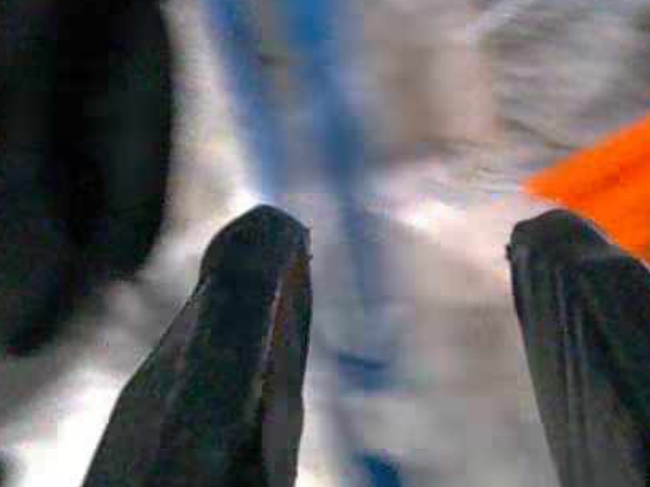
Prompt: Compare the depth of the spot at pixel column 285, row 320 and the spot at pixel column 18, row 470; which is closer to the camera?
Response: The spot at pixel column 285, row 320

Prompt: From the camera's point of view, is the spot at pixel column 631, row 300 more than 10 cm away? Write 1 for yes and 0 for no.
Response: 0

Prompt: How far away does the spot at pixel column 416, row 178 sit from the point where this was shot?
Response: Roughly 101.9 cm

Prompt: Work out how far the spot at pixel column 296, row 380 is from the camera's viewpoint.
Response: Roughly 7.8 cm

Prompt: what is distance of the spot at pixel column 591, row 302 to the camera
Response: Roughly 6.8 cm

Prompt: Measure the straight-line distance from the spot at pixel column 18, row 470 to the spot at pixel column 596, row 344.
Response: Roughly 80.3 cm

